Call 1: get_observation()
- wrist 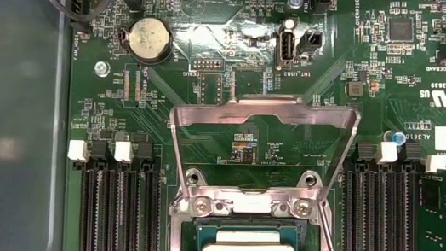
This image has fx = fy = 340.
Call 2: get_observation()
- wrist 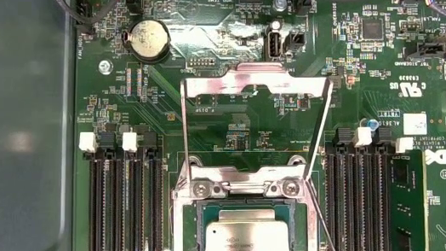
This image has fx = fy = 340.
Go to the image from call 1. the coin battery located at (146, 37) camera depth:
0.16 meters
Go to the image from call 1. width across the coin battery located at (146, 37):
0.02 meters
